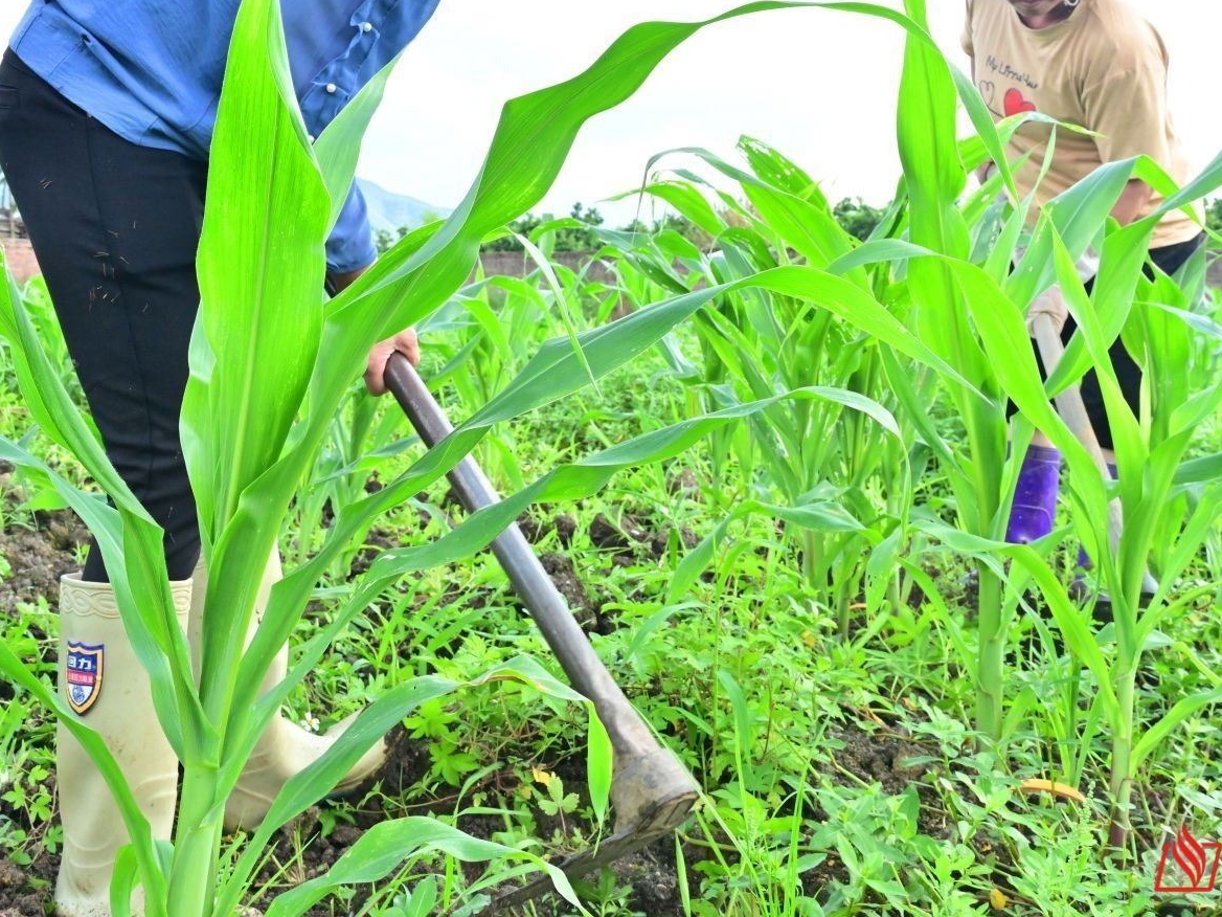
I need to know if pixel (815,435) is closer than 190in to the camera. Yep
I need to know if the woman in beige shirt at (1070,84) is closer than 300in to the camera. Yep
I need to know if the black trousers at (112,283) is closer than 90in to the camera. Yep
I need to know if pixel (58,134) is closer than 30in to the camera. Nope
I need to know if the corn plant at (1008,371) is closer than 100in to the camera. Yep
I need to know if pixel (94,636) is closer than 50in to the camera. Nope
